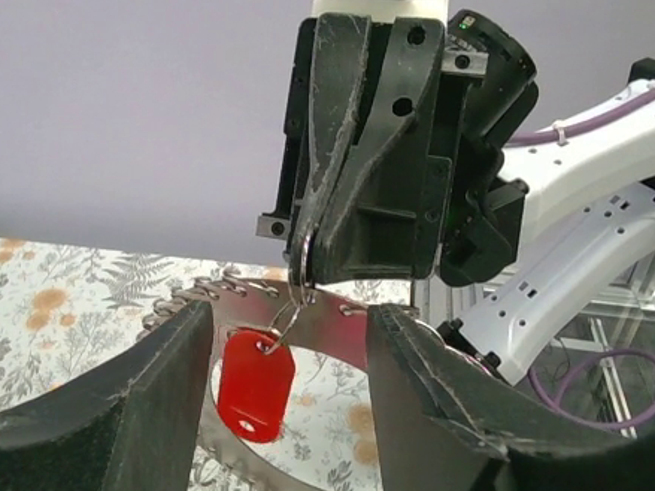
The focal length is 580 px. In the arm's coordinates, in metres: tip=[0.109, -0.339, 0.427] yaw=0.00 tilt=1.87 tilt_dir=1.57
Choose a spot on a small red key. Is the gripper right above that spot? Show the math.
Small red key: at (255, 370)
Spot straight below the gripper: (286, 359)
Offset right in the image ≈ -0.008 m
Offset up in the image ≈ 0.000 m
Image right, in the arm's axes = (cos(yaw), sin(yaw)) = (cos(0.00), sin(0.00)) = (1.000, 0.000)
Image up, in the arm's axes = (-sin(yaw), cos(yaw)) = (0.000, 1.000)
Move = offset right × image right + offset up × image up = -0.008 × (1.000, 0.000) + 0.000 × (0.000, 1.000) = (-0.008, 0.000) m
Goal = tip + move = (0.109, -0.339) + (-0.008, 0.000) = (0.101, -0.339) m
Distance to move = √((-0.008)² + 0.000²) = 0.008 m
Lined up (within 0.02 m)? 0.008 < 0.02, so yes
